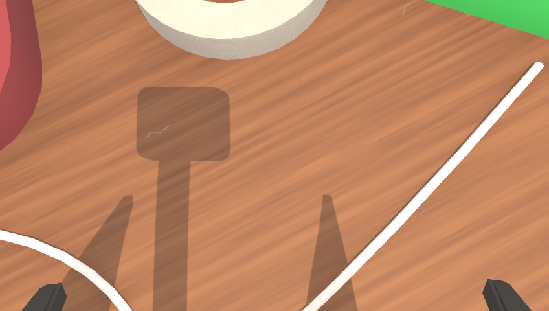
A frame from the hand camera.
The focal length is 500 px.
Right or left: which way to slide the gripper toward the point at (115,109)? left
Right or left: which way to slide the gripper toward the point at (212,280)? left
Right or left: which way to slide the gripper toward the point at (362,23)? right
